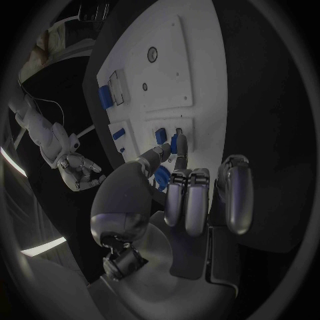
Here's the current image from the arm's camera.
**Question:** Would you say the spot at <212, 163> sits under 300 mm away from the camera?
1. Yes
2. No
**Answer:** 1.

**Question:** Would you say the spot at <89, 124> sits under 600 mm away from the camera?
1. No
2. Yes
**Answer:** 1.

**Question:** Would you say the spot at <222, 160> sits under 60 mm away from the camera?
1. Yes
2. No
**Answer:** 2.

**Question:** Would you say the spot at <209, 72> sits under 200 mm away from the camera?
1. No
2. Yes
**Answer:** 2.

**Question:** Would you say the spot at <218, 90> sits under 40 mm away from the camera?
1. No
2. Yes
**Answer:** 1.

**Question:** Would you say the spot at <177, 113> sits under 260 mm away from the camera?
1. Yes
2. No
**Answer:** 1.

